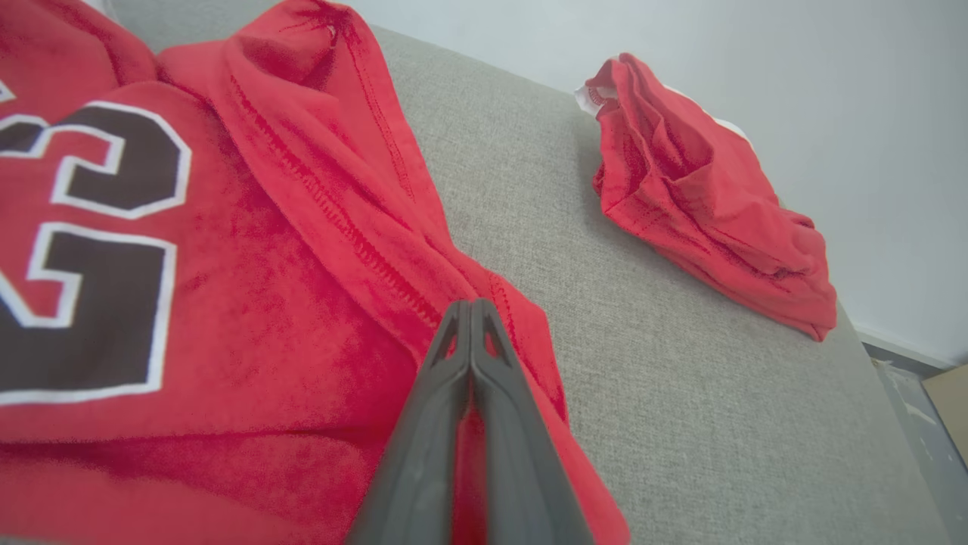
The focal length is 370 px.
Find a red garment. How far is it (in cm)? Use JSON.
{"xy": [684, 188], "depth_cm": 16.6}
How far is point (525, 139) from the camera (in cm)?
24.1
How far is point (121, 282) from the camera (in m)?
0.100
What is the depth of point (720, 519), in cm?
13.6
